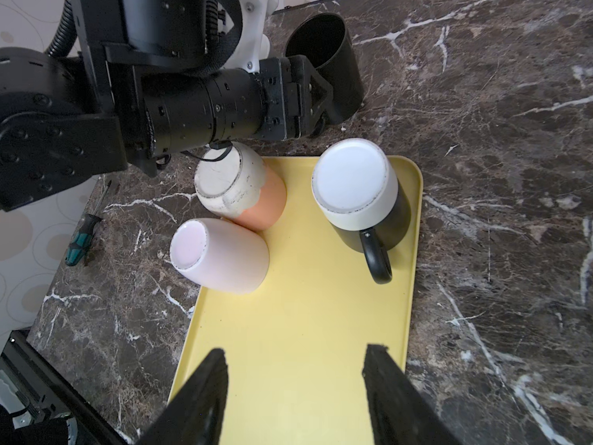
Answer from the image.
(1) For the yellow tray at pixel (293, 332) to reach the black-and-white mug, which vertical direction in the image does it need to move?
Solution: Up
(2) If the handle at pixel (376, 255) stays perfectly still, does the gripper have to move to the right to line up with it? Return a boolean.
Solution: True
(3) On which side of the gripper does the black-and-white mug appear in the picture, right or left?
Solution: Right
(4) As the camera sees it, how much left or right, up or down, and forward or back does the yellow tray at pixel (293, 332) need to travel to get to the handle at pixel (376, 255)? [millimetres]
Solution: 75 mm right, 96 mm up, 72 mm back
